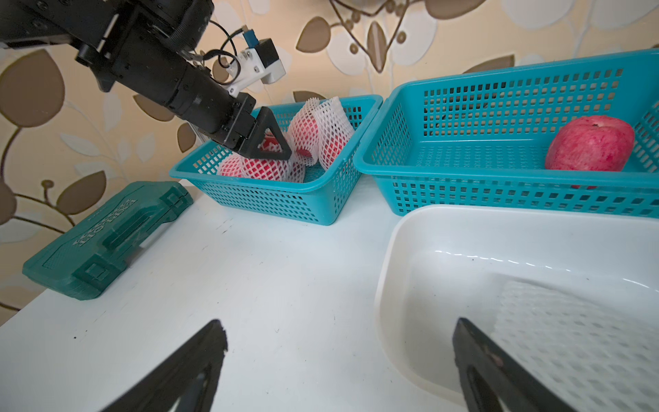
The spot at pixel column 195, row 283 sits 354 millimetres from the camera.
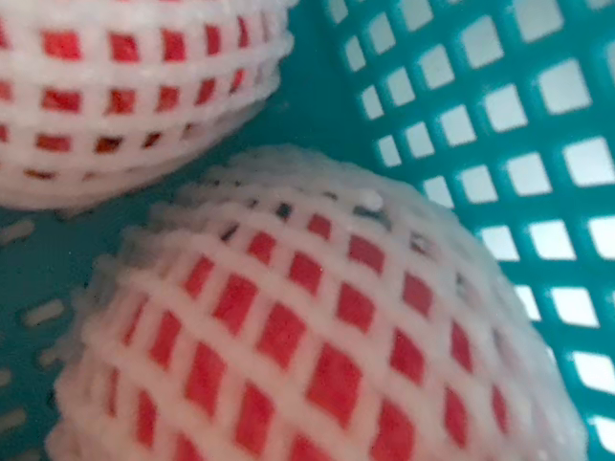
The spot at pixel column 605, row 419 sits 113 millimetres from the camera.
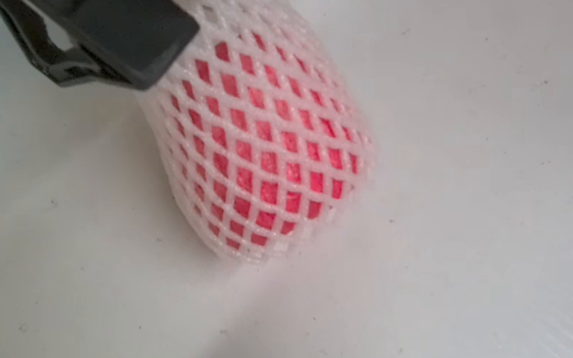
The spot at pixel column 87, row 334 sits 191 millimetres from the camera.
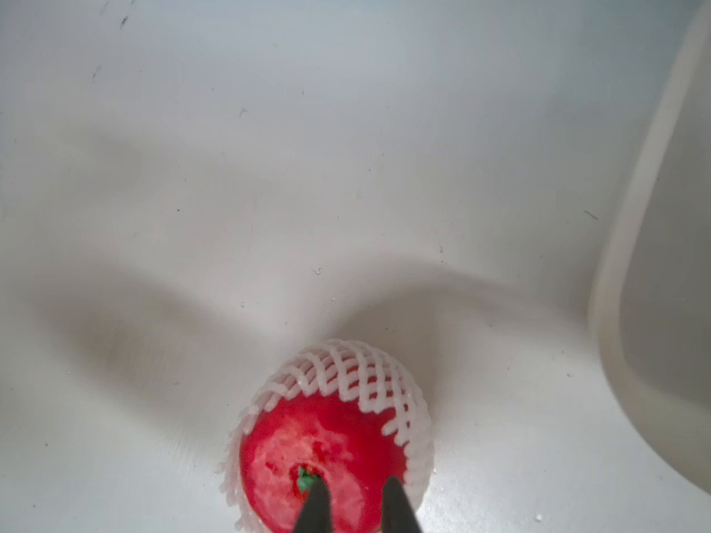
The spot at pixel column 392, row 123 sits 202 millimetres from the camera.
